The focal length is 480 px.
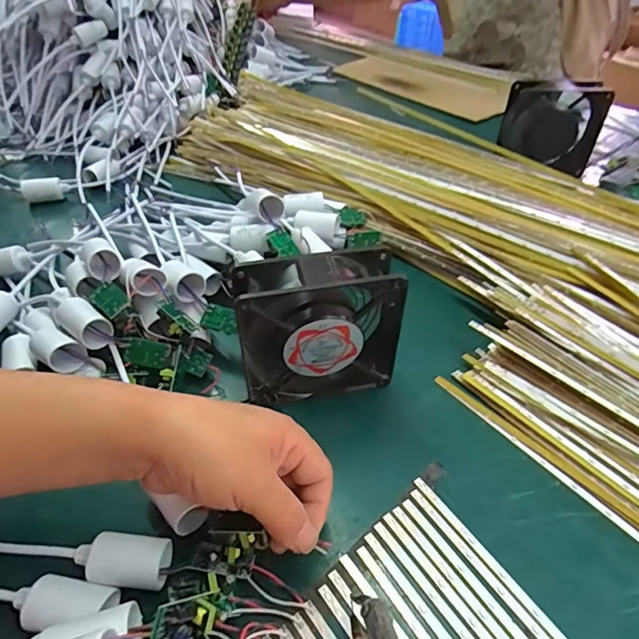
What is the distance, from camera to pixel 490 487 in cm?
34.1

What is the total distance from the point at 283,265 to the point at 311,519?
0.548 feet

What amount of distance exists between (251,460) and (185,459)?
34 mm

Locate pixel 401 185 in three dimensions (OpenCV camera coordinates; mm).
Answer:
(96, -158, 560)

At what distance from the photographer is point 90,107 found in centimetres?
76.2

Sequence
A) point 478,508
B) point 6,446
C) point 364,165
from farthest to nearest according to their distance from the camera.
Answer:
point 364,165
point 478,508
point 6,446

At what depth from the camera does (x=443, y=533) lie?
31.5 cm

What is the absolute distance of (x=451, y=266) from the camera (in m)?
0.497

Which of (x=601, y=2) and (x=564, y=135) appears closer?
(x=564, y=135)

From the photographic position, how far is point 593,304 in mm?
434

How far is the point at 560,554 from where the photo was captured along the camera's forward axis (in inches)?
12.07

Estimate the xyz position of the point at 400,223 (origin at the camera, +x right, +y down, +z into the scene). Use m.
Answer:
(0.090, -0.107, 0.531)

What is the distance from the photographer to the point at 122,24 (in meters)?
0.718

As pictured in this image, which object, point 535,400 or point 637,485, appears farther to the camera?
point 535,400

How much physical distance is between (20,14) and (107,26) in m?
0.113

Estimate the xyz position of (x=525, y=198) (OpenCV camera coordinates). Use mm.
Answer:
(233, -136, 538)

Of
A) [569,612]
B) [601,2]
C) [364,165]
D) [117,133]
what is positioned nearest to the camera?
[569,612]

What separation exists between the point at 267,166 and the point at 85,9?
387 mm

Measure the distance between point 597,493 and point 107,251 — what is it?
1.384 feet

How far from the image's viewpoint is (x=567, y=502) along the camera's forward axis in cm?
33.3

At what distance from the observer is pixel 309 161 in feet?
2.033

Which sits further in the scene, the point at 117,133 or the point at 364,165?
the point at 117,133

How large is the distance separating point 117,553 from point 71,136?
669 mm
